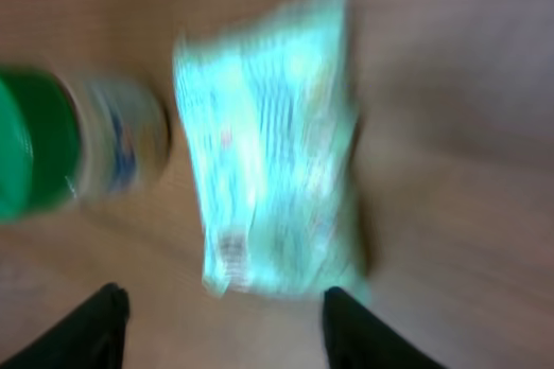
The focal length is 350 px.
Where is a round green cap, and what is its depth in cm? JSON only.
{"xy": [7, 124], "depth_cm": 12.5}
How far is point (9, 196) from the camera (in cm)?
13.3
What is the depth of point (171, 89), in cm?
18.8
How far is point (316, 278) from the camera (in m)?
0.15
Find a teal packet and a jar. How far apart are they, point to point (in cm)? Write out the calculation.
Teal packet: at (267, 113), depth ≈ 14.3 cm
Jar: at (55, 140), depth ≈ 12.9 cm
Difference across the image ≈ 8.2 cm
Depth difference = 14.3 - 12.9 = 1.4 cm
Straight-line distance = √(difference across the image² + depth difference²) = √(8.2² + 1.4²) = 8.3 cm
